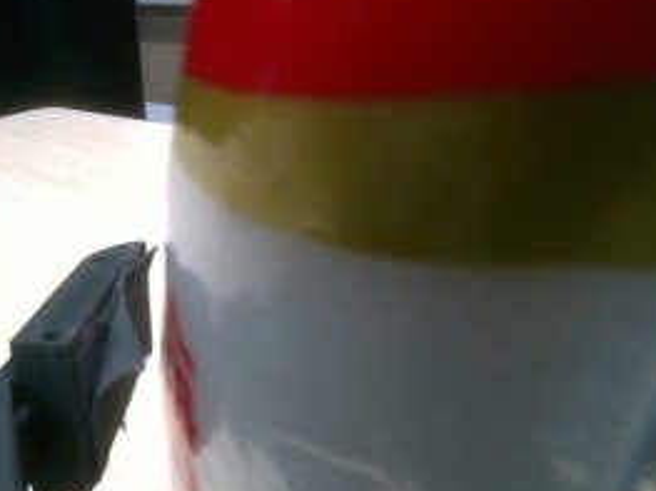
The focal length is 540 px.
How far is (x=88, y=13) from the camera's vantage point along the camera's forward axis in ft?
3.80

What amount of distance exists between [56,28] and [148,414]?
116.0cm

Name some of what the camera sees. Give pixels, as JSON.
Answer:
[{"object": "pouch", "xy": [482, 317]}]

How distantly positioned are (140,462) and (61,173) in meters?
0.34

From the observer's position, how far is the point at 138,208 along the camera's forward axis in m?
0.37

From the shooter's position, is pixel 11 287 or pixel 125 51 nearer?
pixel 11 287

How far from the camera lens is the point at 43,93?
1.08 m

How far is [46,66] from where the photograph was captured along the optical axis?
106.6cm

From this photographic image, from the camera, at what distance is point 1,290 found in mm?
269

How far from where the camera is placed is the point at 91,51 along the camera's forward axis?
119.9 cm

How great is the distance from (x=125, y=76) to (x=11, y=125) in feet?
2.69

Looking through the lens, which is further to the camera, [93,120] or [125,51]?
[125,51]

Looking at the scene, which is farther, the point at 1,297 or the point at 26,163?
the point at 26,163

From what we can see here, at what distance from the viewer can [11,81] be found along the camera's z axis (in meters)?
1.00

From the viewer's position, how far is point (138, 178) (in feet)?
1.41

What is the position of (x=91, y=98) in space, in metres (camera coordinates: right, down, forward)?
(-0.570, -0.354, 1.241)

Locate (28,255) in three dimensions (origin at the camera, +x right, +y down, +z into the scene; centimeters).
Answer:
(-17.8, 0.6, 30.4)

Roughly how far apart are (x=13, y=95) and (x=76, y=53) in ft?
0.68
